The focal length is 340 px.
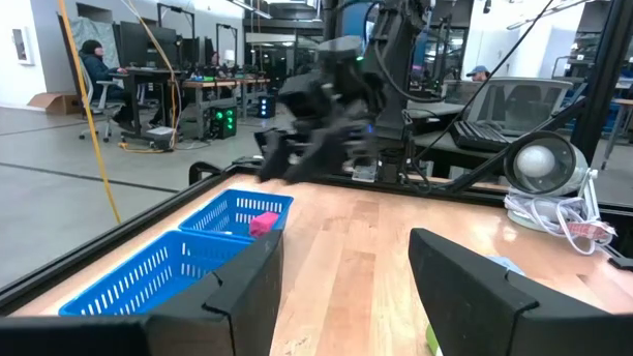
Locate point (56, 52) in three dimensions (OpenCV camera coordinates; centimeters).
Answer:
(-336.9, -162.7, 427.9)

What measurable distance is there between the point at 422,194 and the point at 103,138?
3878 millimetres

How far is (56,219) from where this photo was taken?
193.7 cm

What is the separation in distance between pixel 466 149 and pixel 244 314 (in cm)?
105.8

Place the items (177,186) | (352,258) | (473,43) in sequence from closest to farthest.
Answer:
1. (352,258)
2. (177,186)
3. (473,43)

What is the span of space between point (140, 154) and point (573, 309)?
3.624 m

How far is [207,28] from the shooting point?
466.8cm

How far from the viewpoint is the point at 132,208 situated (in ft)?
6.987

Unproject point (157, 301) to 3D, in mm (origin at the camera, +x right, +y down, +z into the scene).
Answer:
(-178, 139, 370)

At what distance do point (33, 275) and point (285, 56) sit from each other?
4853 mm

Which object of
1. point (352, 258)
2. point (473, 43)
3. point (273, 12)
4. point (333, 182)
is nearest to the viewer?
point (352, 258)

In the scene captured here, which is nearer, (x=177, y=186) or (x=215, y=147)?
(x=177, y=186)

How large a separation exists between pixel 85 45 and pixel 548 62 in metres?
5.141

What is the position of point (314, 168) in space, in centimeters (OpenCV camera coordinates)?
(-0.2, -1.2, 39.7)

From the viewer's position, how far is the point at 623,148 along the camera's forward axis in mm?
4061

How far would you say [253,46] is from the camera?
4894 mm

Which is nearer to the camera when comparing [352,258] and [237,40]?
[352,258]

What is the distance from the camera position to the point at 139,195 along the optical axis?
233.2 cm

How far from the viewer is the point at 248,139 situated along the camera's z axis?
4.081 meters

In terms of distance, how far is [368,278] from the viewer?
443mm

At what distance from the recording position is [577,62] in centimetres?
379.7

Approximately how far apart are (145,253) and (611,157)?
4.884 meters

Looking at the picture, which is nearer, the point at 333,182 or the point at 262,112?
the point at 333,182
